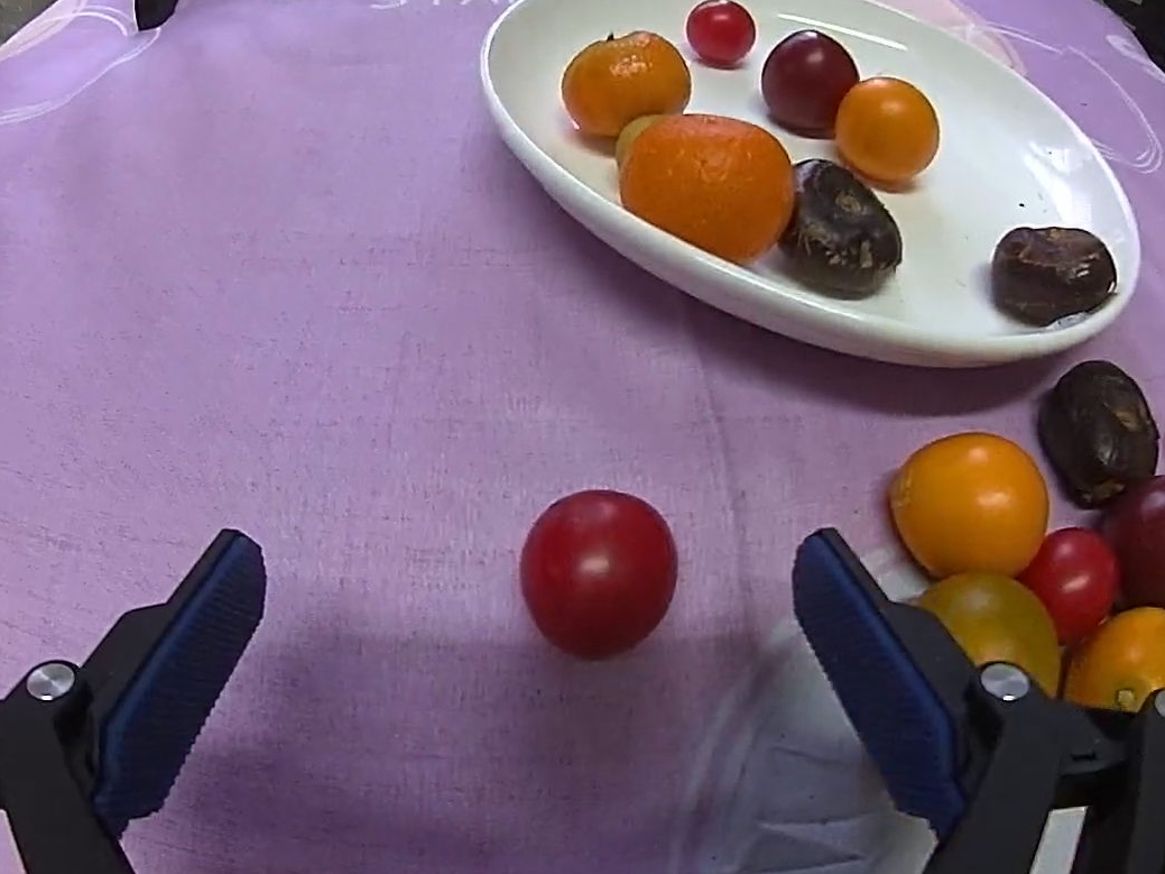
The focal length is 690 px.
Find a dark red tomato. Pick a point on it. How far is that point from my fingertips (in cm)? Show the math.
Where the fingertips would meet: pixel (525, 531), depth: about 13.1 cm
Dark red tomato: pixel (595, 567), depth: about 11.9 cm
Forward = object depth - fingertip depth = 11.9 - 13.1 = -1.2 cm
Right of the fingertips: about 1.3 cm
Down from the fingertips: about 0.4 cm
Straight-line distance = sqrt(forward^2 + right^2 + down^2) = sqrt((-1.2)^2 + 1.3^2 + 0.4^2) = 1.8 cm
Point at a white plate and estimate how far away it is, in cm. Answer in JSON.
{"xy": [1014, 162], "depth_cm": 23.8}
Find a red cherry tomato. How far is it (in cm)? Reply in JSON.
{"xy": [720, 30], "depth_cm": 26.3}
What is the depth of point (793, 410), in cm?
16.8
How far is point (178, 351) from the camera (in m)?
0.179
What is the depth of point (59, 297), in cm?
19.1
